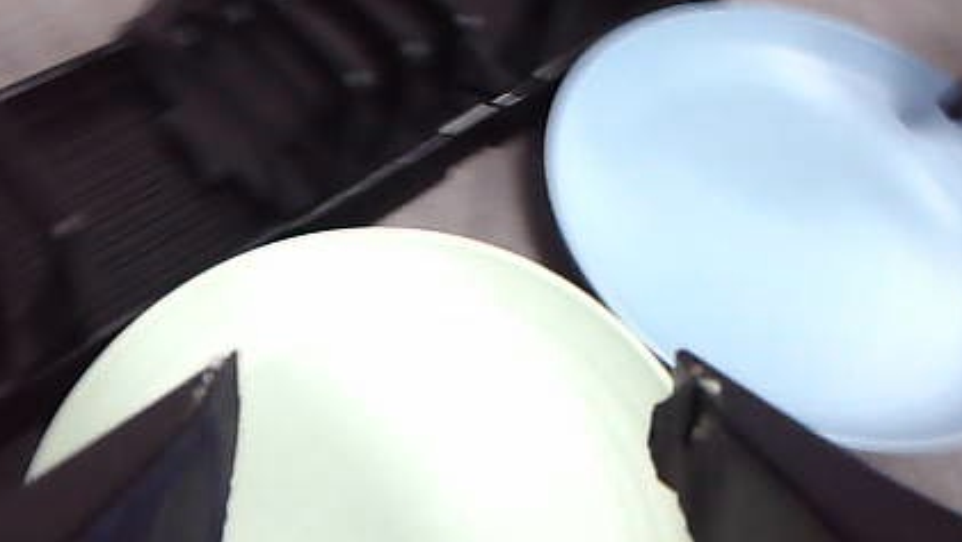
Which horizontal and vertical shift centers the end effector on the green plate at (391, 508)? Answer: Left: 2.0 cm; down: 13.4 cm
How far laterally do the gripper fingers have to travel to be aligned with the rack at (186, 122)? Answer: Left: 9.8 cm
Side offset from my fingertips to the blue plate at (819, 220)? Answer: Right: 14.5 cm
